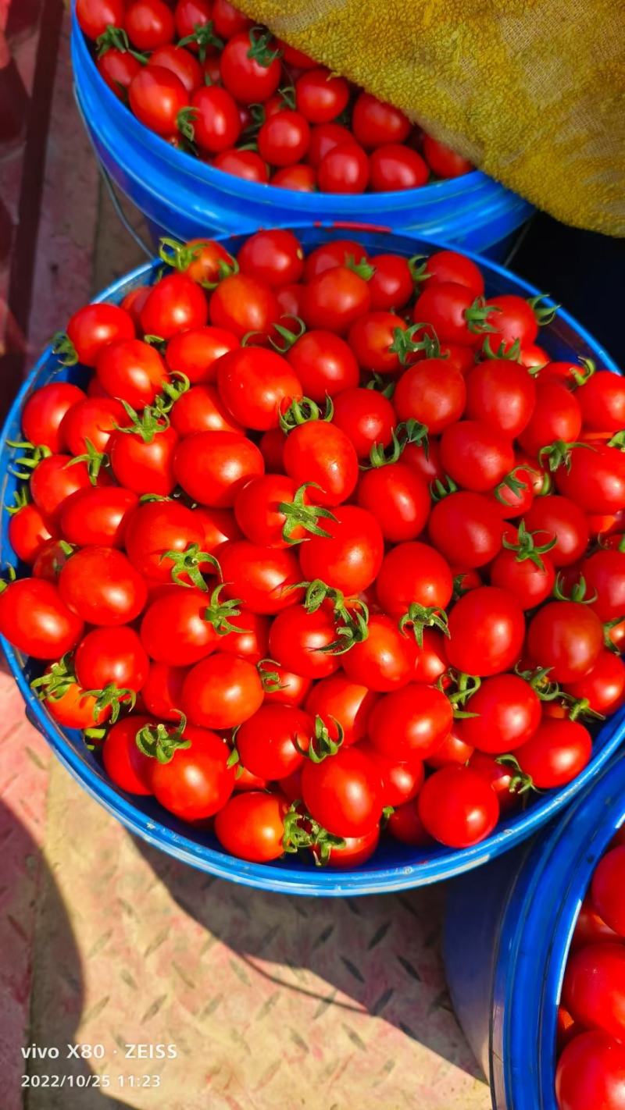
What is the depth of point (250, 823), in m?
0.477
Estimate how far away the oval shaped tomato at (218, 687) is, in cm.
46.7
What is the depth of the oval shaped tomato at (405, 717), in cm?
46.2
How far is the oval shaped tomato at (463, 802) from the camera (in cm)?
46.6
